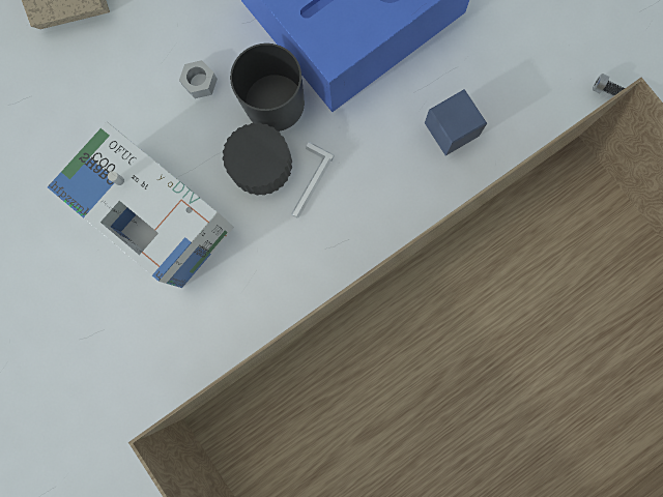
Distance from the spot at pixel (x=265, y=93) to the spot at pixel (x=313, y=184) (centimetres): 9.0cm
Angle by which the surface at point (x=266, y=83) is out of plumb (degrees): 89°
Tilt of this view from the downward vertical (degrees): 9°
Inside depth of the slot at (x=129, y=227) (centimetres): 4.0cm
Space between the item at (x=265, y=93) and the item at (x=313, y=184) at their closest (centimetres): 2.1cm
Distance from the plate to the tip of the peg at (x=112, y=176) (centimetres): 1.3cm
